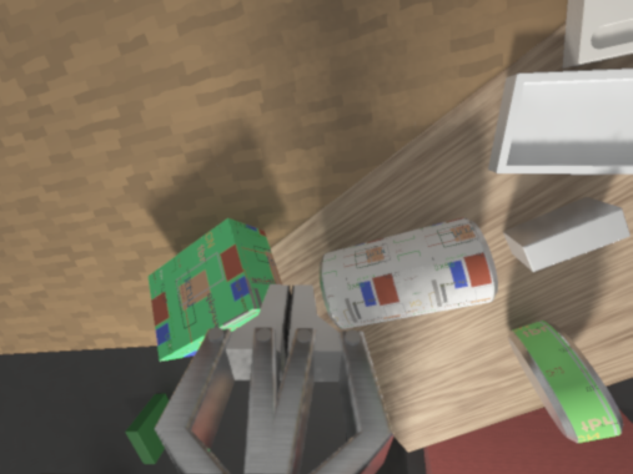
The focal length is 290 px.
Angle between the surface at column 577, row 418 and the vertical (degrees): 78 deg
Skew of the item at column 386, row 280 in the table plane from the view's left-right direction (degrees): 20 deg
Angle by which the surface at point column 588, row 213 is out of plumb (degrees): 1 deg
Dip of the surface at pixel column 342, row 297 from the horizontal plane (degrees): 17 deg
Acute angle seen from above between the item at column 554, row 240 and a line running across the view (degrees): 31 deg
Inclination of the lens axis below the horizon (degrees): 67 deg
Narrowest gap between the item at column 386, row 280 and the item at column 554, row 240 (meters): 0.03m
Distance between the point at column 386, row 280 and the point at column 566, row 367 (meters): 0.14m
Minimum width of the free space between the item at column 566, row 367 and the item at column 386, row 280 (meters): 0.05m
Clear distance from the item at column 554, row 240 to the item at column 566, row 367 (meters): 0.05m
